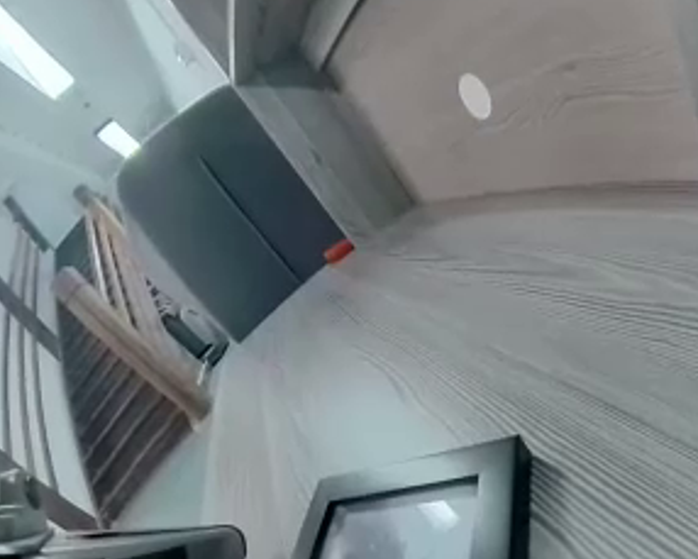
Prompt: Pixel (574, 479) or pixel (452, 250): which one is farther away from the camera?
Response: Pixel (452, 250).

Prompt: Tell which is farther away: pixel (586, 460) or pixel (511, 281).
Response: Pixel (511, 281).

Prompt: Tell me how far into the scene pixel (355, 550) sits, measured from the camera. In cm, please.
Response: 12 cm.

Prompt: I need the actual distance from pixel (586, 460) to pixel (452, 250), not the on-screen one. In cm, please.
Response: 29 cm.

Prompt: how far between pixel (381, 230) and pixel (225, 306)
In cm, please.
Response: 35 cm.

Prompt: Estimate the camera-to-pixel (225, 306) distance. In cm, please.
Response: 80 cm.

